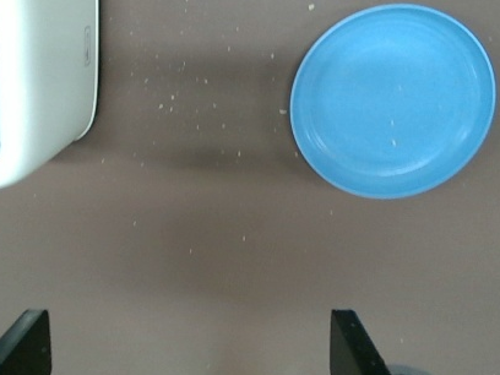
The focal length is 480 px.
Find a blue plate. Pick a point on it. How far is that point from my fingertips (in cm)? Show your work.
Where the fingertips would meet: at (192, 319), depth ≈ 16.4 cm
Blue plate: at (393, 91), depth ≈ 48.3 cm
Ahead = object depth - fingertip depth = 48.3 - 16.4 = 31.9 cm
Right of the fingertips ≈ 18.5 cm
Down from the fingertips ≈ -11.2 cm
Straight-line distance = √(ahead² + right² + down²) = √(31.9² + 18.5² + (-11.2)²) = 38.5 cm
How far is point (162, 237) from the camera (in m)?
0.58
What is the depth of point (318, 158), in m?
0.50
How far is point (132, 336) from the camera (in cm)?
63.3
